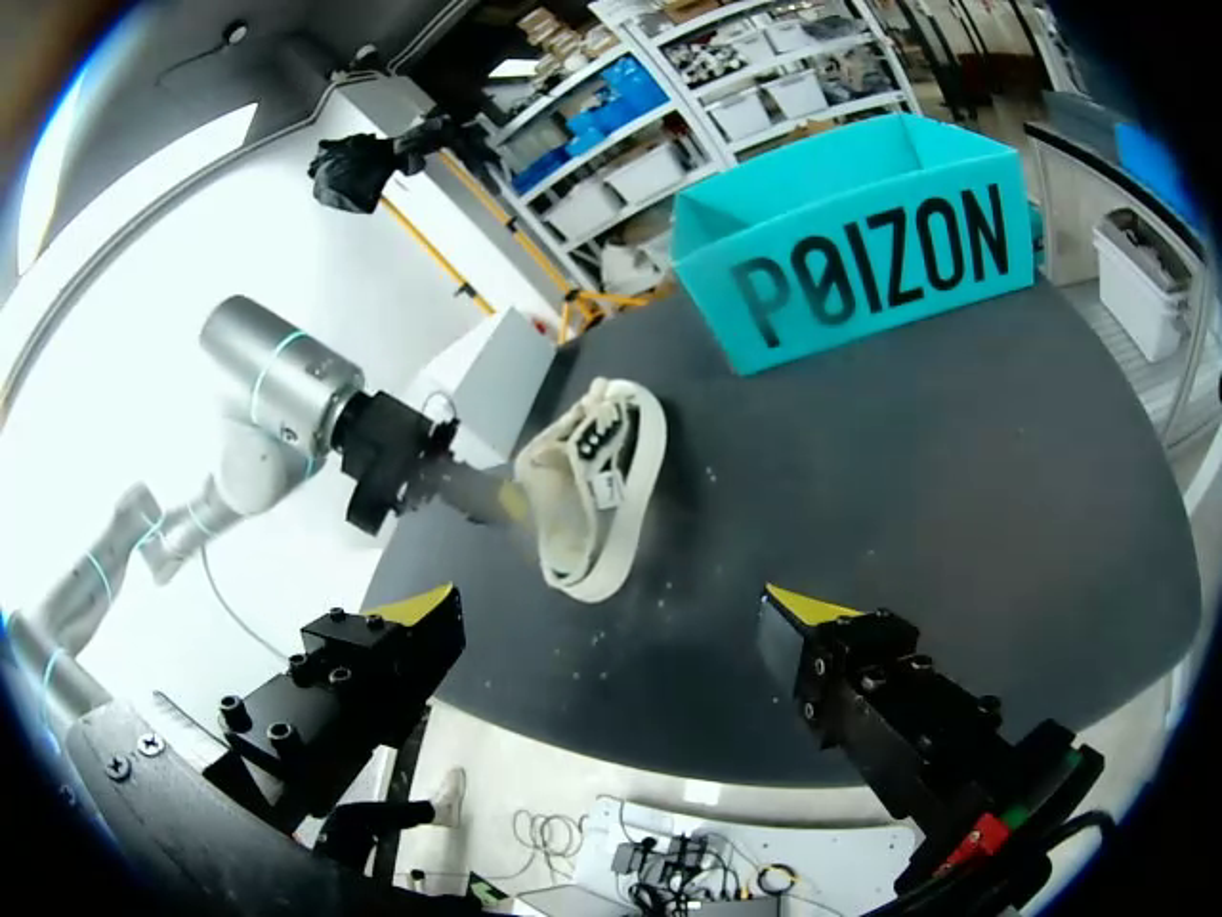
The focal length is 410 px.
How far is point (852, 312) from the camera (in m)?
0.33
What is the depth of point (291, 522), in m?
1.21
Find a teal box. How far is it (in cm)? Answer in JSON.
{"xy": [888, 220], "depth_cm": 24.9}
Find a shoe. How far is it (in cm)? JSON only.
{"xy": [587, 472], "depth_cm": 36.8}
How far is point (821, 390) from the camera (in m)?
0.35
